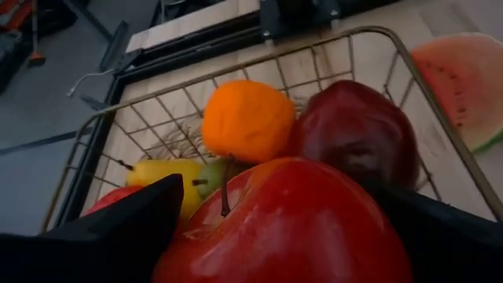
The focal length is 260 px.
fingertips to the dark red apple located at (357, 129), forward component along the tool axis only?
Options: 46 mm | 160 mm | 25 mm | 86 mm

46 mm

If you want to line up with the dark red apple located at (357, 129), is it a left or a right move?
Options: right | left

right

